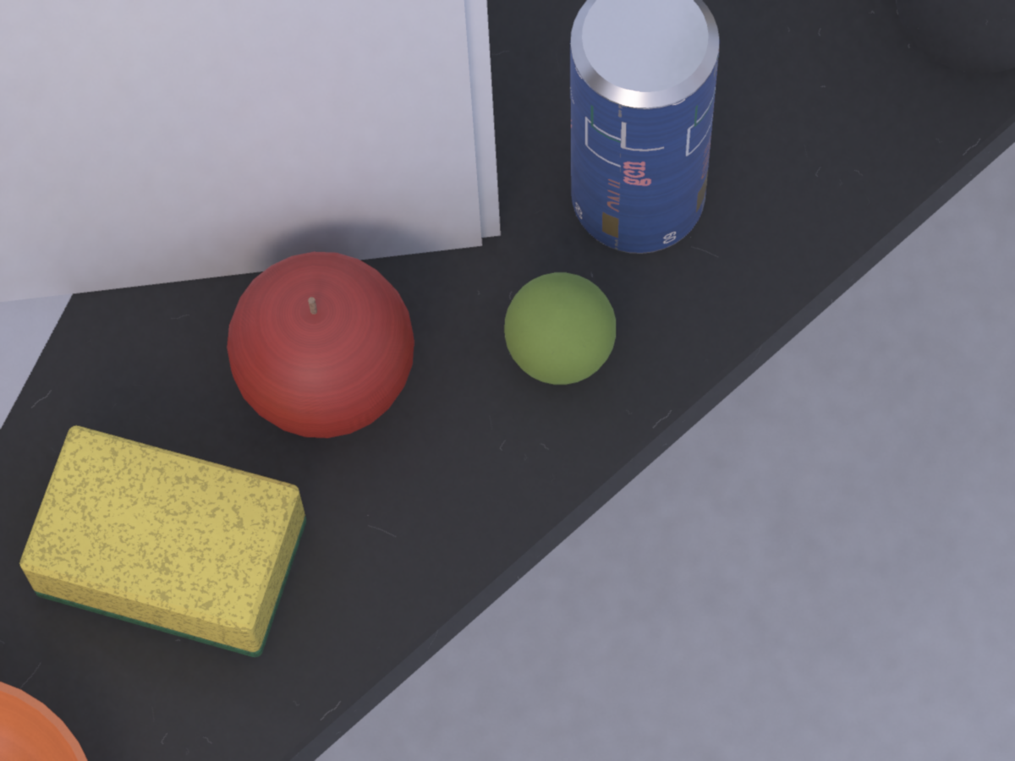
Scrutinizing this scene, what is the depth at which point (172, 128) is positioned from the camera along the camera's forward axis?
105.5cm

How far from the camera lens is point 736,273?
1.17 m

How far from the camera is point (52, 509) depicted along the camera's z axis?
3.622ft

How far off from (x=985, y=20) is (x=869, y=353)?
0.78m

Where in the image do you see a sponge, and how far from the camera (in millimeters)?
(164,540), 1098 millimeters

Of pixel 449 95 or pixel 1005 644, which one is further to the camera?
pixel 1005 644

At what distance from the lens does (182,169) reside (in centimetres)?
108.6

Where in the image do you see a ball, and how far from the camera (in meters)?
(560, 328), 1.121 meters

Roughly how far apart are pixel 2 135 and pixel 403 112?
0.465 feet

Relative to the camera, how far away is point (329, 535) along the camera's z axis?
44.72 inches

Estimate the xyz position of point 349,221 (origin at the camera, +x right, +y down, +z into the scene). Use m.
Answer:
(-0.060, -0.061, 1.143)

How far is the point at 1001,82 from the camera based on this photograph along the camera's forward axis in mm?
1201

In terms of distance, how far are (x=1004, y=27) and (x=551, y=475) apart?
245 millimetres

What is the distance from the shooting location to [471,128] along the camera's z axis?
108.2cm

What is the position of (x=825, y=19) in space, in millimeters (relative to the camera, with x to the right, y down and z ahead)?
(130, -147, 1213)

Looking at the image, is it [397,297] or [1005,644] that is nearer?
[397,297]

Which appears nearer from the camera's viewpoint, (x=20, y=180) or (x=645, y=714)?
(x=20, y=180)

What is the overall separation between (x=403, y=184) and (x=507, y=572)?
0.15 meters

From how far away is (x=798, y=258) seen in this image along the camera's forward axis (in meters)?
1.17
